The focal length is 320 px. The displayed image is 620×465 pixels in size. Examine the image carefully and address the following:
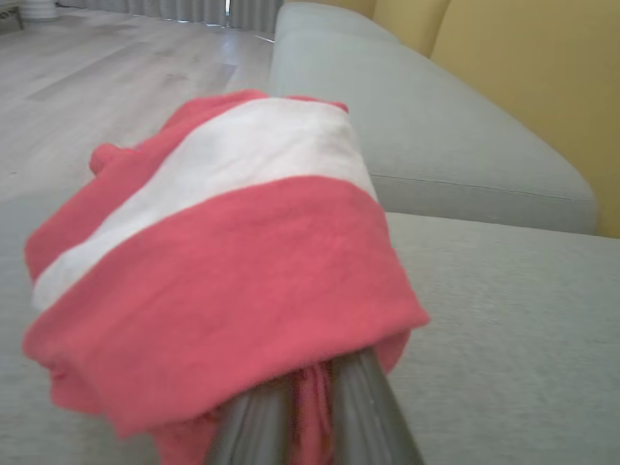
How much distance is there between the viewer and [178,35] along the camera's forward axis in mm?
2492

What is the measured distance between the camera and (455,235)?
27.0 cm

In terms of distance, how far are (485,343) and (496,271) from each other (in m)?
0.076

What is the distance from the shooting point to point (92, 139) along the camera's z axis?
3.433 ft

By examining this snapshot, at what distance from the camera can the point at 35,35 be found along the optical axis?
1.964 m

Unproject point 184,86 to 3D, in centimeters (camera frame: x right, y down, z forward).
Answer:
(-62.0, -72.0, 157.3)

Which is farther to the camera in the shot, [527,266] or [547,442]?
[527,266]

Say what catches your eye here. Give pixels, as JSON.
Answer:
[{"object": "garment", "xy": [218, 259]}]

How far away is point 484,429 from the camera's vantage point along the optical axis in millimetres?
139

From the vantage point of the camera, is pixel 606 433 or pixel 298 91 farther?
pixel 298 91

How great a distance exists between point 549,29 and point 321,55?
1.702ft

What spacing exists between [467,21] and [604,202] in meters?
0.816

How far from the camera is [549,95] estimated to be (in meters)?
0.676

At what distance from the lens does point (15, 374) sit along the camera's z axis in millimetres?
136

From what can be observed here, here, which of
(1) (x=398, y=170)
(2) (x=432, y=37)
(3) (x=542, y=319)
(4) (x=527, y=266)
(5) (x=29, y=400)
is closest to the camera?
(5) (x=29, y=400)

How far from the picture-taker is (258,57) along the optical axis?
7.451ft

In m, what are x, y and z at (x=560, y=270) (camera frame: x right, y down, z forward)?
(0.200, 0.031, 0.246)

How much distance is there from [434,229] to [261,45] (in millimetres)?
2799
